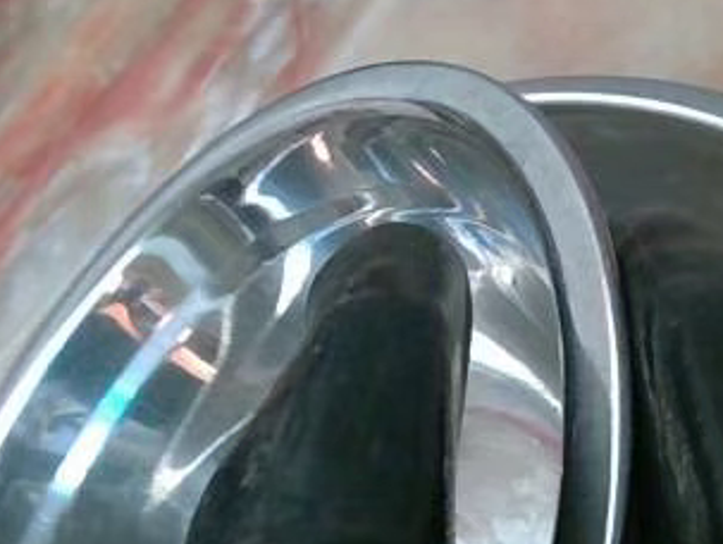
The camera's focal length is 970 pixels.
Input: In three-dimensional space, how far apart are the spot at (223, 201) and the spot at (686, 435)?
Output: About 4 in.
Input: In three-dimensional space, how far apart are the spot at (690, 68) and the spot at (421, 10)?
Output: About 4 in.
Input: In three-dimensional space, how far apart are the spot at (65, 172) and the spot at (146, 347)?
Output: About 8 in.
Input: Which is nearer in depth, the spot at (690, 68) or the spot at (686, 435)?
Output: The spot at (686, 435).
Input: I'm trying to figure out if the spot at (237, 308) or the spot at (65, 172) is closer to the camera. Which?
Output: The spot at (237, 308).
